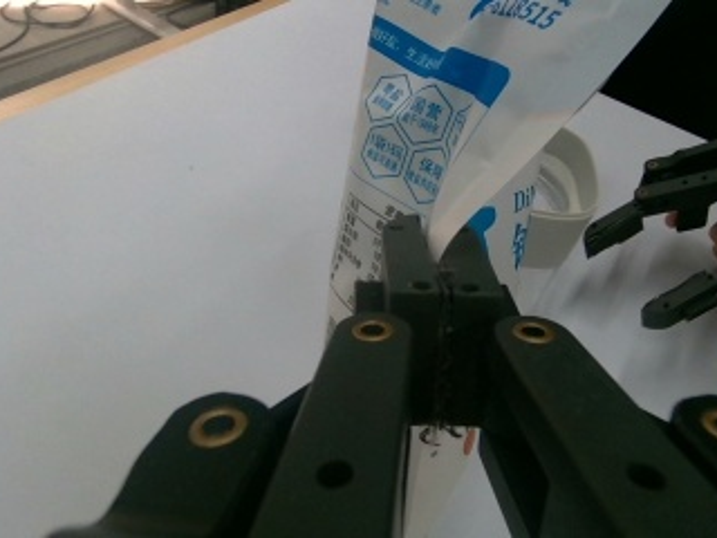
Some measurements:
Can you estimate how far the surface at (x=397, y=303) is from the surface at (x=312, y=171)?
(A) 29.4 centimeters (B) 14.0 centimeters
Answer:
A
What's the straight distance from the surface at (x=438, y=153) over to the surface at (x=184, y=258)?
(A) 15.0 centimeters (B) 34.0 centimeters (C) 22.6 centimeters (D) 9.9 centimeters
Answer:
C
the surface at (x=72, y=135) or the surface at (x=397, y=303) nearer to camera
(A) the surface at (x=72, y=135) (B) the surface at (x=397, y=303)
Answer:
B
How far does the camera sit from the surface at (x=438, y=153)?
(A) 5.7 centimeters (B) 23.2 centimeters (C) 11.5 centimeters
Answer:
C
Distance from the surface at (x=72, y=487) to the surface at (x=72, y=135)?
(A) 25.2 centimeters (B) 51.4 centimeters
Answer:
A
